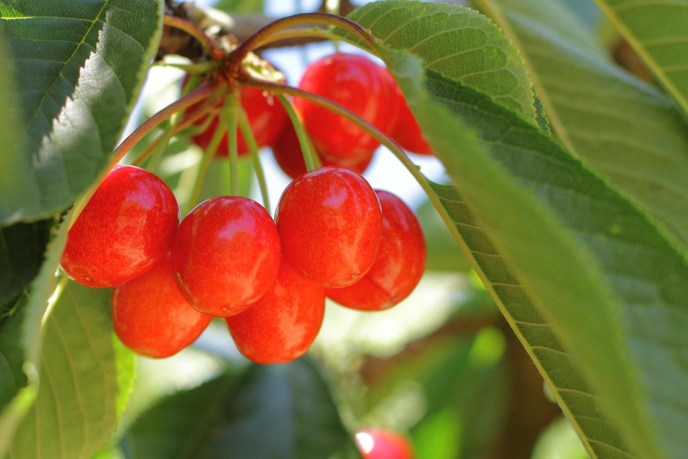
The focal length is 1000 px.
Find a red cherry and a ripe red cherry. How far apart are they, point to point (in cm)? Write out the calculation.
Red cherry: pixel (225, 255), depth ≈ 17.8 cm
Ripe red cherry: pixel (121, 229), depth ≈ 17.9 cm
Gap in the image plane ≈ 1.9 cm
Depth gap = 17.9 − 17.8 = 0.1 cm
Straight-line distance = √(gap in the image plane² + depth gap²) = √(1.9² + 0.1²) = 1.9 cm
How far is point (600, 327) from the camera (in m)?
0.137
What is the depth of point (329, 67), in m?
0.229
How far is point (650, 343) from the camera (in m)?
0.152
